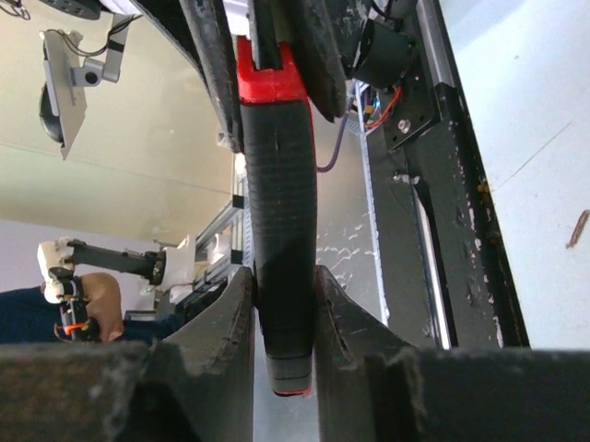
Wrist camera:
### Checking: how far is the spot at (368, 22) from my camera right now in millimetres?
409

### Relative to the spot at (549, 208), how far back does the spot at (138, 195) sit in millimetres?
1449

### From where this photo was taken, how far away is the spot at (76, 205) in millimetres?
1750

### What is the depth value of the spot at (424, 74) in millimetres?
419

### In the actual world, the spot at (17, 76) is how far from the spot at (251, 135) in millimetres?
1524

### How far into the scene is the spot at (251, 135), counting from the camera in millimetres?
86

